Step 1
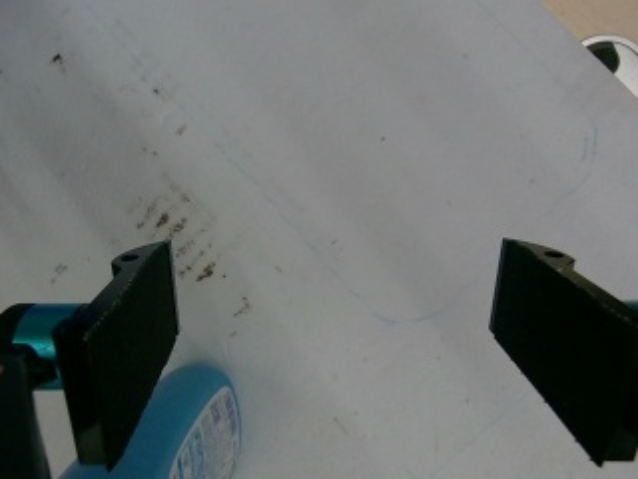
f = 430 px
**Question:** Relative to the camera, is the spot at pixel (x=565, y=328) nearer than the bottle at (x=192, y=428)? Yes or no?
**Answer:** Yes

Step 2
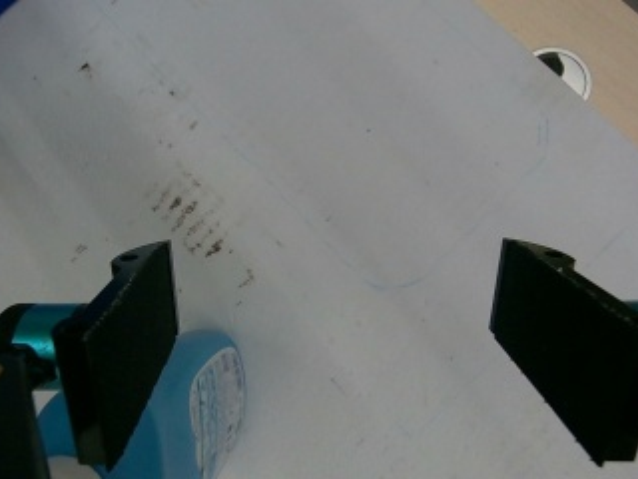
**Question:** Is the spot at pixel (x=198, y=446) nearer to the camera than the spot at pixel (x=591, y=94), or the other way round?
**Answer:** spot at pixel (x=198, y=446)

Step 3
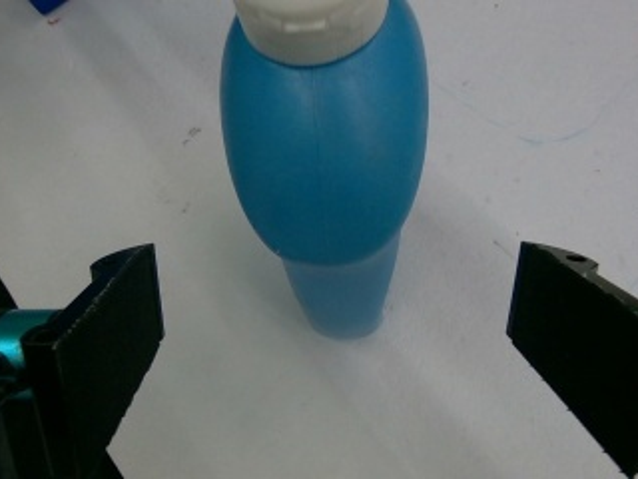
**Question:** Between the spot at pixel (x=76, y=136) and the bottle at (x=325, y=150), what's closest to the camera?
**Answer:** bottle at (x=325, y=150)

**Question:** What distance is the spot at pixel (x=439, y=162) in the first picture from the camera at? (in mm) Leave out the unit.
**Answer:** 276

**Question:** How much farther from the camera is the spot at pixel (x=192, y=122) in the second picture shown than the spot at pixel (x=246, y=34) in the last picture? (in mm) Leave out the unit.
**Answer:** 230

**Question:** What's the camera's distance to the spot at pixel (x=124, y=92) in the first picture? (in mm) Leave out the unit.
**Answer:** 284

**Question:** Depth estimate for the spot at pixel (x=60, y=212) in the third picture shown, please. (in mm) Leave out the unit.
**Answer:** 289

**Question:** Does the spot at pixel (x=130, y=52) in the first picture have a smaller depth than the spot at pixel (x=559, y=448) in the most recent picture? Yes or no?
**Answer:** No

